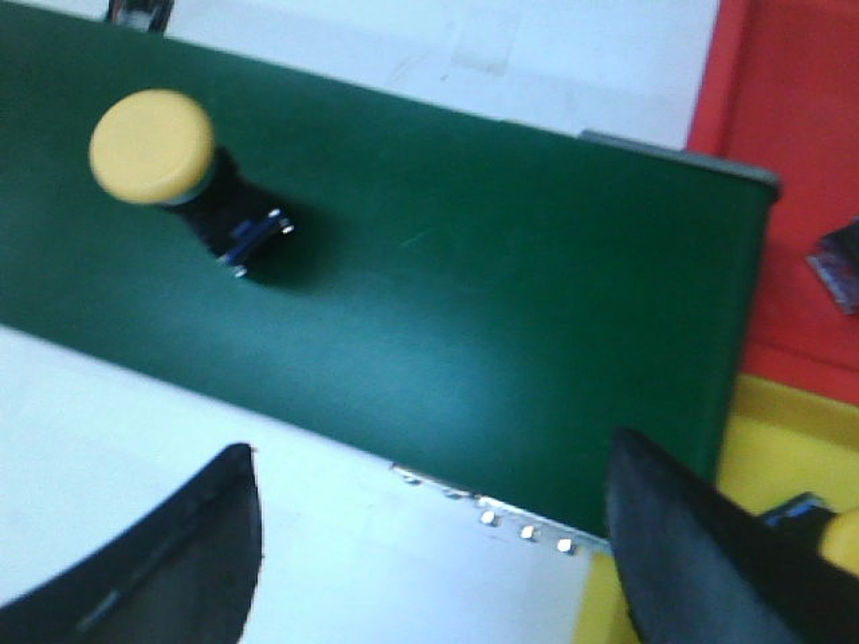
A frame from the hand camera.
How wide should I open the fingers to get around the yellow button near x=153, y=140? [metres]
Approximately 0.037 metres
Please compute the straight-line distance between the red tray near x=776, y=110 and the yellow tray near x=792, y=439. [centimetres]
Approximately 16.3 centimetres
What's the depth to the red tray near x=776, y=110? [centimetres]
Approximately 33.6 centimetres
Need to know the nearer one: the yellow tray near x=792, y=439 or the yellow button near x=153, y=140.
The yellow button
